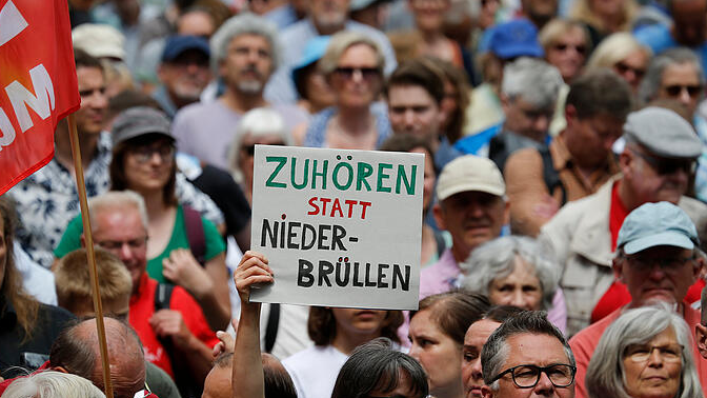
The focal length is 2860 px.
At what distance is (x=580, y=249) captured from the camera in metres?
15.5

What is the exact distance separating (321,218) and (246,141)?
7.73 meters

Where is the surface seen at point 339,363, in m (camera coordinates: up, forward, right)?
(-0.77, 13.37, -0.07)

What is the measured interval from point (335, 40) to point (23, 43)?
9311mm

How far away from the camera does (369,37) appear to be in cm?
2065

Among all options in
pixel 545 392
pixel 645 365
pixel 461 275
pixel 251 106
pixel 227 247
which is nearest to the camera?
pixel 545 392

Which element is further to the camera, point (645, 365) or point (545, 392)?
point (645, 365)

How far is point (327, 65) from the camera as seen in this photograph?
20.0 meters

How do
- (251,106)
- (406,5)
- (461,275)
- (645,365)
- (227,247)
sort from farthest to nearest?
1. (406,5)
2. (251,106)
3. (227,247)
4. (461,275)
5. (645,365)

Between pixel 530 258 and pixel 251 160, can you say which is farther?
pixel 251 160

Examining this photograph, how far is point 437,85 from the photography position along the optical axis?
19256 mm

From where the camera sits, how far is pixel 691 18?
78.8ft

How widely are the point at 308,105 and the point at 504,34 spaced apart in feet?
5.49

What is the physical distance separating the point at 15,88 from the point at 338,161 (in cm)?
127

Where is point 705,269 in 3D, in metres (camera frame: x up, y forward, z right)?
(-0.35, 14.32, 1.76)

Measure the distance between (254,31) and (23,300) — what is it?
867 cm

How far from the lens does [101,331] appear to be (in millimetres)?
10431

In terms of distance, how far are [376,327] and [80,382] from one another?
11.3 feet

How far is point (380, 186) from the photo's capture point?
11063 millimetres

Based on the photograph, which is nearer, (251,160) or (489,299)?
(489,299)

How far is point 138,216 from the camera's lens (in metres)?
15.1

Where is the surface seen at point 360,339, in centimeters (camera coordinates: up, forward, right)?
(-67, 1363, 3)

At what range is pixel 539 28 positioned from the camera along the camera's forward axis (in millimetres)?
26375
